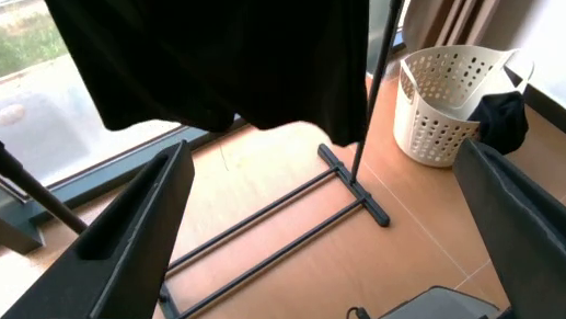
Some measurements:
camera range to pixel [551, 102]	1.4 m
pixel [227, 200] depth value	1.3 m
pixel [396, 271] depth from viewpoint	1.1 m
